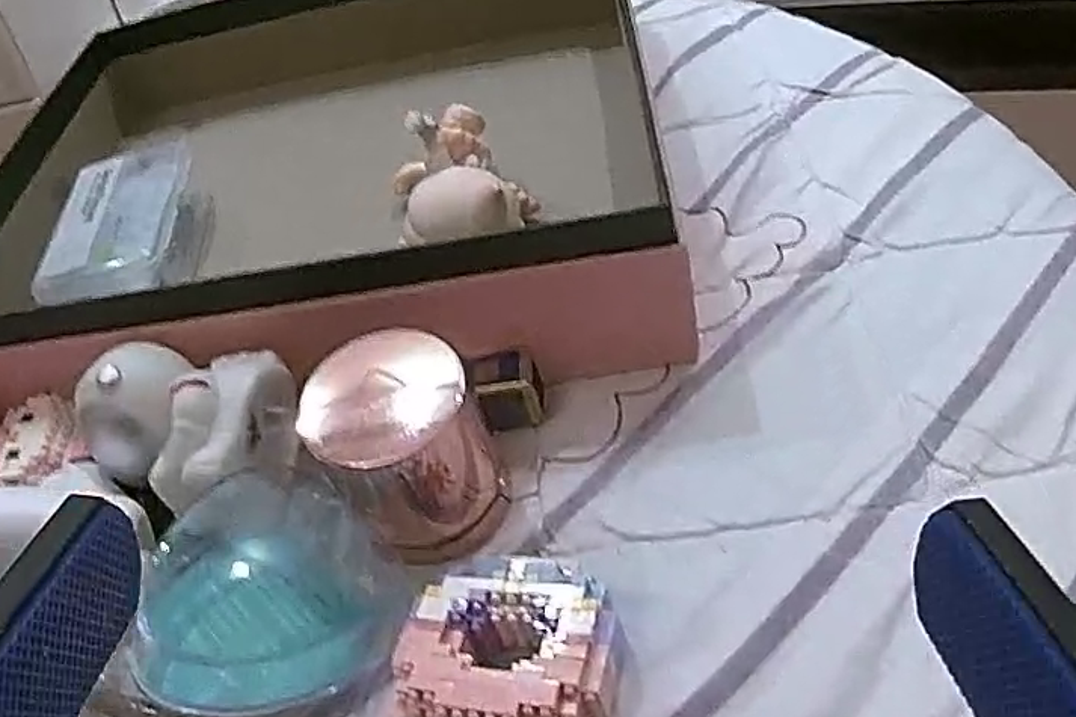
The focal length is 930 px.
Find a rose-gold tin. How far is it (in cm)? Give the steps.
Location: (391, 424)
Endpoints: (332, 475), (480, 420)
Apparent size = √((480 - 332)² + (475 - 420)²) = 158 px
Real size ≈ 3.9 cm
Depth = focal length · real size / apparent size = 930 · 3.9 / 158 = 23.0 cm
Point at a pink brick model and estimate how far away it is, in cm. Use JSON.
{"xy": [509, 649], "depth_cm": 19.9}
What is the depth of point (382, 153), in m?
0.398
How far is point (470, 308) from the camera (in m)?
0.264
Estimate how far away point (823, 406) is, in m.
0.251
